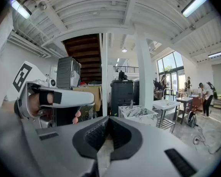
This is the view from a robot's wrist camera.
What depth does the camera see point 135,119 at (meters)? 0.563 meters
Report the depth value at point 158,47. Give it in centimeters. 402.6 centimeters
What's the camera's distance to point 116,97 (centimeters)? 131.0 centimeters
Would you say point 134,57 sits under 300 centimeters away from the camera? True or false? False
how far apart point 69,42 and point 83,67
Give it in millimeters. 1134 millimeters
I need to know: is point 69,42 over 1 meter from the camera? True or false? True
